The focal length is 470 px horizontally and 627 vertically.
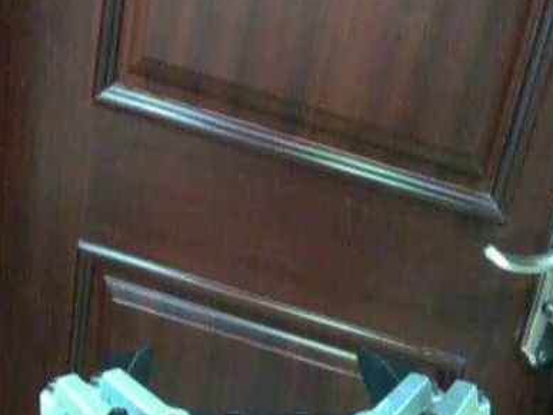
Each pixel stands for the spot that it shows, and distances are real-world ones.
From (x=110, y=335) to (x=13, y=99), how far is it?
22.1 centimetres

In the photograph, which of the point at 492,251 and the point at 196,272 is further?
the point at 196,272

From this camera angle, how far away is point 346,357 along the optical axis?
52.5cm

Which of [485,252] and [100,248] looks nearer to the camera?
[485,252]

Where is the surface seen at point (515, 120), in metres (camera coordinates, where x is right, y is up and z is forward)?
(0.234, 0.064, 0.481)

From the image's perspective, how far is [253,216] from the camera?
0.498 meters

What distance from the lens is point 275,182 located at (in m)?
0.492

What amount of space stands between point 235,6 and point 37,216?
0.275m

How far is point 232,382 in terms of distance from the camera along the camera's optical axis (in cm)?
53.2

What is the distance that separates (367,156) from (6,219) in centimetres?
39.6

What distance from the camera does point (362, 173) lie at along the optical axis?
49.0 cm

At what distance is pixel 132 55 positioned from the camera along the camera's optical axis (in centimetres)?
47.0

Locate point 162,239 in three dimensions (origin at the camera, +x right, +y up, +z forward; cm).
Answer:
(-12.5, -2.6, 50.3)

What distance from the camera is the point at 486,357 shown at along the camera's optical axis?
0.524 m

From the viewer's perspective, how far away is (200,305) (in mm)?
516

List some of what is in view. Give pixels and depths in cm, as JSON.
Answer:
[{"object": "door handle", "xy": [549, 266], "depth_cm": 46.0}]

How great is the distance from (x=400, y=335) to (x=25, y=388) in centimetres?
44.0
